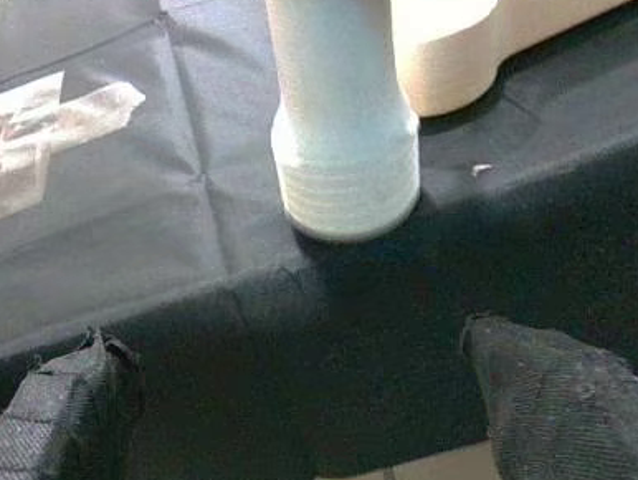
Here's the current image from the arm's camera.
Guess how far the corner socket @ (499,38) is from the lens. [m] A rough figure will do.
about 0.30 m

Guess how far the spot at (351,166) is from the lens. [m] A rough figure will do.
about 0.23 m

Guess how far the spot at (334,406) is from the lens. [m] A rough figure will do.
about 0.27 m

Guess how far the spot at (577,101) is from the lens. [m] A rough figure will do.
about 0.28 m

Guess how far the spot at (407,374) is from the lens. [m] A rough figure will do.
about 0.27 m

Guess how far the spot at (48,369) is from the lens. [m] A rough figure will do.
about 0.08 m

